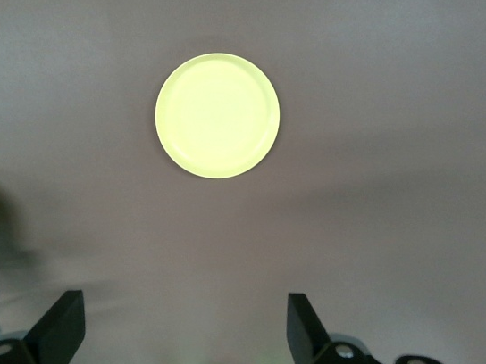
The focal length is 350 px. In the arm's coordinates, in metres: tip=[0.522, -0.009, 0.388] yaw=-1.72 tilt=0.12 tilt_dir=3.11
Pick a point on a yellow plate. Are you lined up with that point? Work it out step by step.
Yellow plate: pixel (216, 117)
Spot straight below the gripper: (199, 157)
Offset right in the picture ≈ 0.027 m
Offset up in the picture ≈ 0.062 m
Picture right, in the arm's axes = (cos(yaw), sin(yaw)) = (cos(-1.72), sin(-1.72)) = (-0.149, -0.989)
Picture up, in the arm's axes = (-sin(yaw), cos(yaw)) = (0.989, -0.149)
Move = offset right × picture right + offset up × picture up = 0.027 × (-0.149, -0.989) + 0.062 × (0.989, -0.149) = (0.057, -0.036) m
Goal = tip + move = (0.522, -0.009) + (0.057, -0.036) = (0.579, -0.045) m
Length of the move = √(0.057² + (-0.036)²) = 0.067 m
Lined up (within 0.02 m)? 0.067 ≥ 0.02, so no
